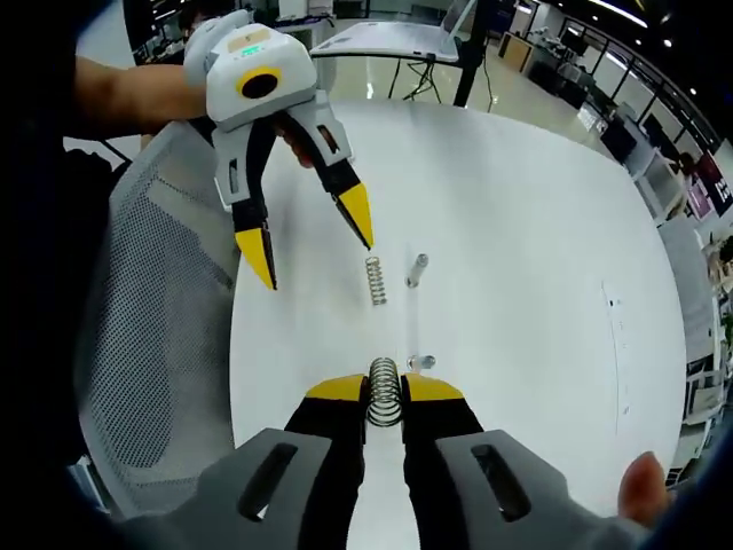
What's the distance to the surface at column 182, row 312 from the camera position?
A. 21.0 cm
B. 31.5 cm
A. 21.0 cm
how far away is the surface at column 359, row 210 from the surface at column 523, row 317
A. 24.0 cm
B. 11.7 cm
A. 24.0 cm
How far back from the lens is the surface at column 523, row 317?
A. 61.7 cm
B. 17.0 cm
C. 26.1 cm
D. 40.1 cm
C. 26.1 cm
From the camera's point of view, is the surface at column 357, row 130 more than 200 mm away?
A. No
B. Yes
B. Yes
